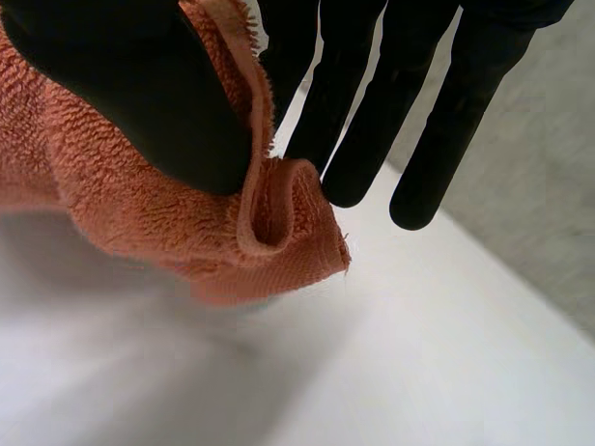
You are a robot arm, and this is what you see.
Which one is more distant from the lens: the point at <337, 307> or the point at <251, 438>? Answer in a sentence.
The point at <337, 307> is the more distant one.
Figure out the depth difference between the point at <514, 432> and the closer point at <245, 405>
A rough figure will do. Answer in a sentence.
The point at <514, 432> is 10 centimeters farther back.
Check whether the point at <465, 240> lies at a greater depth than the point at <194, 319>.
Yep
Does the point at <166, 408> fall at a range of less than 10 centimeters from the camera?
Nope
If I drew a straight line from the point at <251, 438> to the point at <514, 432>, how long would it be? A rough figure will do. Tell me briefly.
Close to 24 centimeters.
